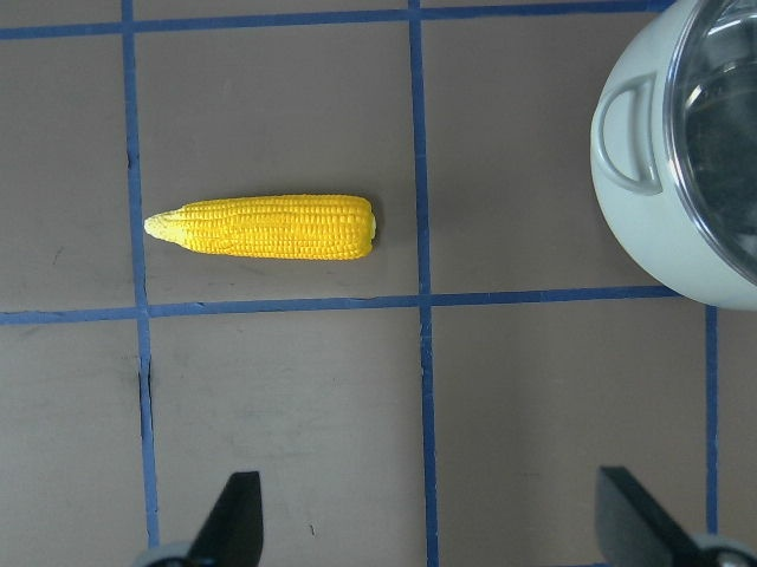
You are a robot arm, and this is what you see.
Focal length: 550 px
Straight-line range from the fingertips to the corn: 28.6 centimeters.
